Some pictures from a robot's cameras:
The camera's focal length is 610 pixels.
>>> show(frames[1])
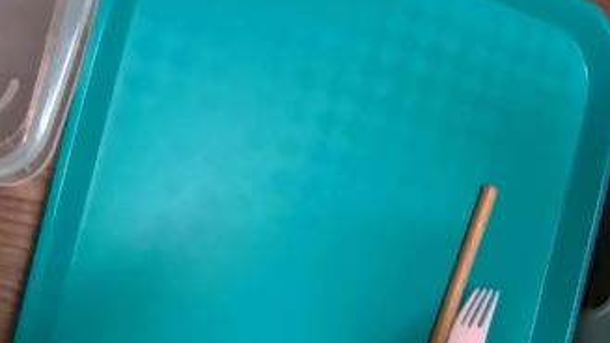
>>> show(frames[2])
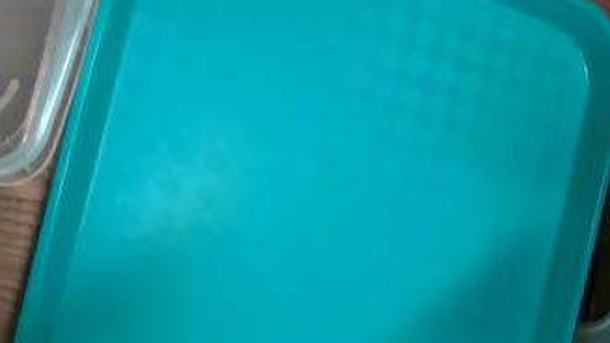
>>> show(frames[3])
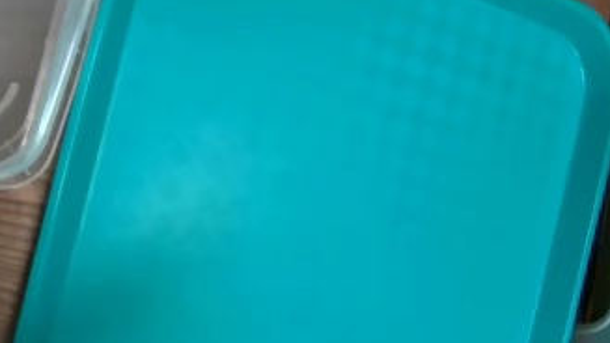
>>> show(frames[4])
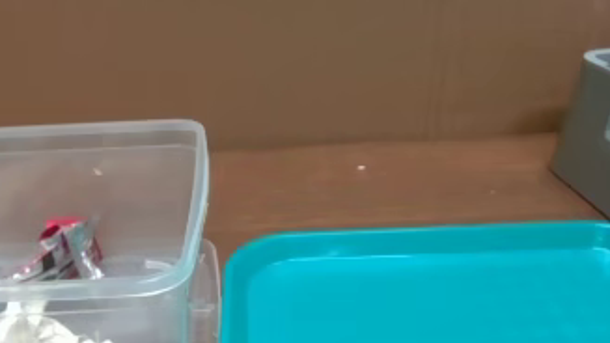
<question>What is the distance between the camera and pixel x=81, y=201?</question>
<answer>It's 40.1 cm away.</answer>
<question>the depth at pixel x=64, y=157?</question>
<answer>38.6 cm from the camera.</answer>
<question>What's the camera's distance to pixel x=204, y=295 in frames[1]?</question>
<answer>29.4 cm from the camera.</answer>
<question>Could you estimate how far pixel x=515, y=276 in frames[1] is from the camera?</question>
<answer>Approximately 36.7 cm.</answer>
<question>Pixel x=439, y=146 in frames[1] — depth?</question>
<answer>35.0 cm or so.</answer>
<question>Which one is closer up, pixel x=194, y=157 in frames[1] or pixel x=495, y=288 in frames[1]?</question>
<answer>Pixel x=194, y=157 in frames[1] is in front.</answer>
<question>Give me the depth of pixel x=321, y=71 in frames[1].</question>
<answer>The depth is 32.4 cm.</answer>
